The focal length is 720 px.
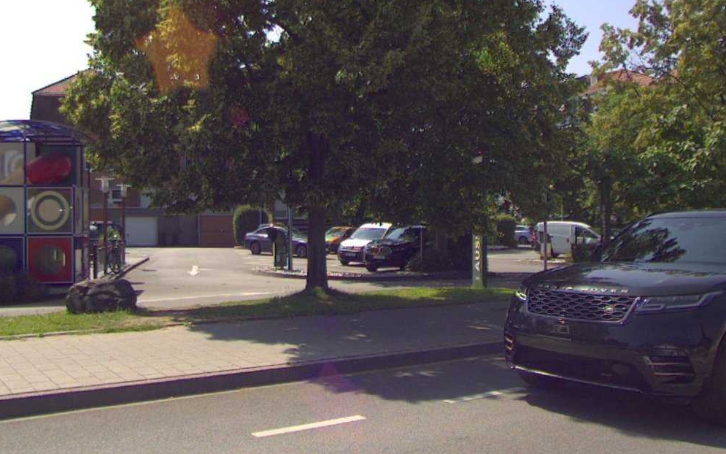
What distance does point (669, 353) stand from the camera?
5.83 metres

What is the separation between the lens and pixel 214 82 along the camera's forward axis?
36.0ft

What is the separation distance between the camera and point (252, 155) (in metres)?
12.2

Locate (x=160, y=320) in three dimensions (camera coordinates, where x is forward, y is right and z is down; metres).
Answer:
(9.25, -2.67, 1.18)

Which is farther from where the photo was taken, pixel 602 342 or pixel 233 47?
pixel 233 47

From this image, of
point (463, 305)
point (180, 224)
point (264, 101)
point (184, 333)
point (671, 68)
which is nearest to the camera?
point (184, 333)

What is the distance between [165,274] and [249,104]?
10402 millimetres

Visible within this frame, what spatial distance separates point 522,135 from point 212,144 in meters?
5.27

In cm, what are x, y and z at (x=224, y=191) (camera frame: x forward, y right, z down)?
(1256, -247, -60)

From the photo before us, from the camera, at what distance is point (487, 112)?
40.2ft

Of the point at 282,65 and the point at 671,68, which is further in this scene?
the point at 671,68

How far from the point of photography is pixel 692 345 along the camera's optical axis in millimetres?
5806

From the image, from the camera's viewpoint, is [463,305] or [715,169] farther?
[715,169]

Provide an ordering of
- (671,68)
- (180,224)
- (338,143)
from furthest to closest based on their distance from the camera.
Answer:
1. (180,224)
2. (671,68)
3. (338,143)

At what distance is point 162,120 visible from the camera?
1180cm

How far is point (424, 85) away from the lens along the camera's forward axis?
424 inches

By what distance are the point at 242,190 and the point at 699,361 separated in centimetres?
735

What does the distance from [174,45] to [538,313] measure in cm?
618

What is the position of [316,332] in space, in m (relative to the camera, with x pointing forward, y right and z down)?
(8.87, -0.60, 1.25)

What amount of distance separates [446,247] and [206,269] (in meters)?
8.76

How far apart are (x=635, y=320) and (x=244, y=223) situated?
3864cm

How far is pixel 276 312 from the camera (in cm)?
1029

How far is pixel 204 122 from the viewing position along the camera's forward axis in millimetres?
10228
